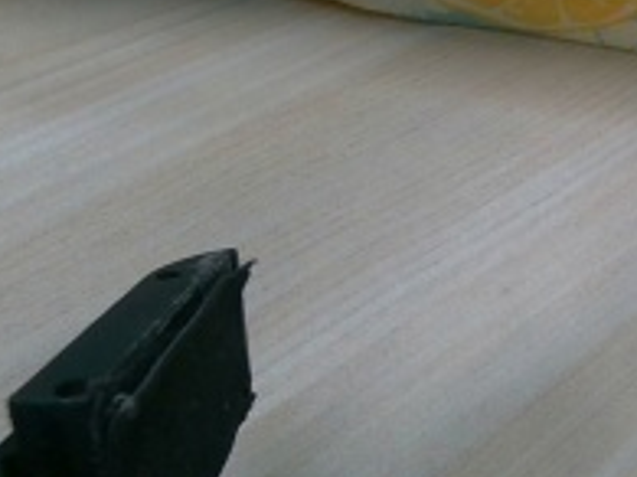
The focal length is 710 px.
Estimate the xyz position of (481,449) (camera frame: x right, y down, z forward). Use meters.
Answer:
(0.028, 0.036, 0.117)

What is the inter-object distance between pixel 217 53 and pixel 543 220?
0.080 metres

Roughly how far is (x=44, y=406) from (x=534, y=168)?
0.357 ft

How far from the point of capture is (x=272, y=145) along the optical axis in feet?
0.492

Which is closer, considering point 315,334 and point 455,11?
point 315,334

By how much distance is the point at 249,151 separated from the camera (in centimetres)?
14.9

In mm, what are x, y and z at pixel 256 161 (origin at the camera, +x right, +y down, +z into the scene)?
(-12, -15, 148)

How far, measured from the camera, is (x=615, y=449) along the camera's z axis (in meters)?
0.115

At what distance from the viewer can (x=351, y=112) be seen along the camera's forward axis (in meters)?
0.154

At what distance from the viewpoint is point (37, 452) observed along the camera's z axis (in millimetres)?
68

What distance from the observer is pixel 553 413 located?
119mm

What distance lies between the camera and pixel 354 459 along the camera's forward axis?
11.7 cm

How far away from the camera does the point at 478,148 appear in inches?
5.85

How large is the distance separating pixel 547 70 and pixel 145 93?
0.089 m

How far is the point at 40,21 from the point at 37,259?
61 millimetres

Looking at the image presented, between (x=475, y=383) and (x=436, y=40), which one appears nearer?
(x=475, y=383)

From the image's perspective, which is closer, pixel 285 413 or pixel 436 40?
pixel 285 413

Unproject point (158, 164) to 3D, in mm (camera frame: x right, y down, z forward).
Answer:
(-30, -14, 148)

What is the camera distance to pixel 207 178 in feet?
0.479

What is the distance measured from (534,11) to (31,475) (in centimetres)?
14.1

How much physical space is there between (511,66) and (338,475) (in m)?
0.099
